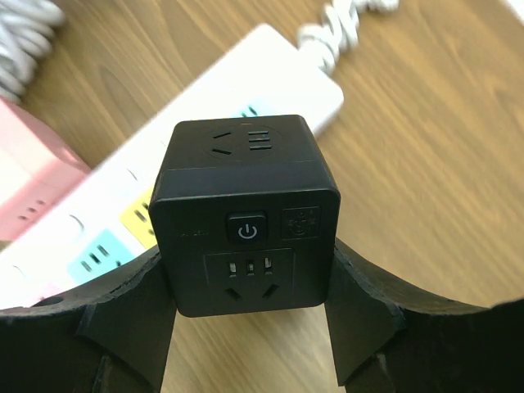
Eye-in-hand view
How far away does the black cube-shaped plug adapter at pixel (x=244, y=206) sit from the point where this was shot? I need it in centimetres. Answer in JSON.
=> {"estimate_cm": 9.9}
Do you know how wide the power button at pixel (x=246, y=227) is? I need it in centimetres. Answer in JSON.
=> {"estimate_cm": 1.2}
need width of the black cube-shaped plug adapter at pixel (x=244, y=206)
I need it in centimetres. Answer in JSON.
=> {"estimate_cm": 5.8}
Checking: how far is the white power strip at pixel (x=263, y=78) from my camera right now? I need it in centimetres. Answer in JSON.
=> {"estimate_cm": 21.5}
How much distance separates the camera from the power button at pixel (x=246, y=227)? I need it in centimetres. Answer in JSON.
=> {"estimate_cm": 10.2}
